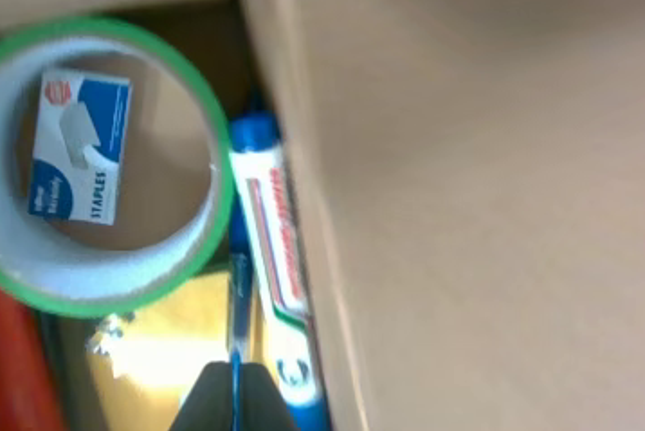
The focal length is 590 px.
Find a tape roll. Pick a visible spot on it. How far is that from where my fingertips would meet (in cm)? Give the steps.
Where the fingertips would meet: at (236, 388), depth: about 9.5 cm
Tape roll: at (72, 280), depth: about 19.2 cm
Ahead = object depth - fingertip depth = 19.2 - 9.5 = 9.7 cm
Right of the fingertips: about -5.4 cm
Down from the fingertips: about 0.0 cm
Total distance = sqrt(ahead^2 + right^2 + down^2) = sqrt(9.7^2 + (-5.4)^2 + 0.0^2) = 11.1 cm
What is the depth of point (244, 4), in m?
0.200
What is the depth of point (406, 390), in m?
0.138
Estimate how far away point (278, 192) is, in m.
0.167
